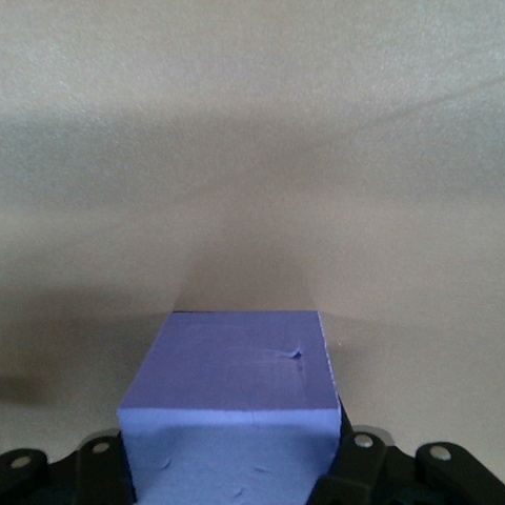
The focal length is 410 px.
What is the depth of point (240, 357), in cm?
12.6
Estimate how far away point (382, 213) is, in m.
0.146
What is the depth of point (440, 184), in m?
0.142
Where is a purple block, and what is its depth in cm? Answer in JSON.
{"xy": [228, 415], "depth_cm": 10.2}
